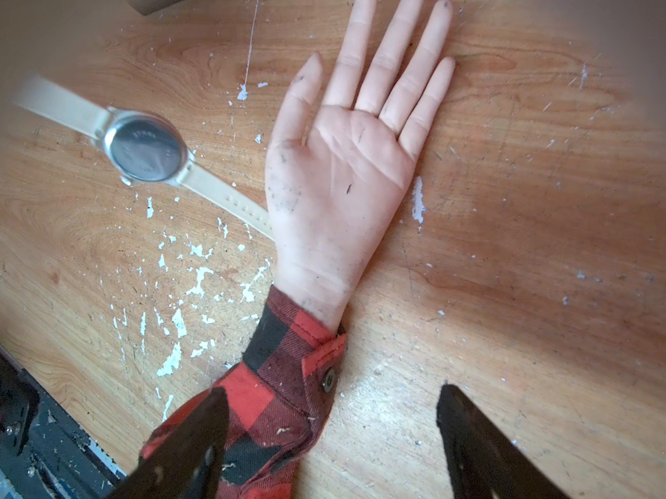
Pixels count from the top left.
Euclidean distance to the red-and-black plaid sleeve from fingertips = 6.7 centimeters
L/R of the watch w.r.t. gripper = left
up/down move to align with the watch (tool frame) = up 7.0 centimeters
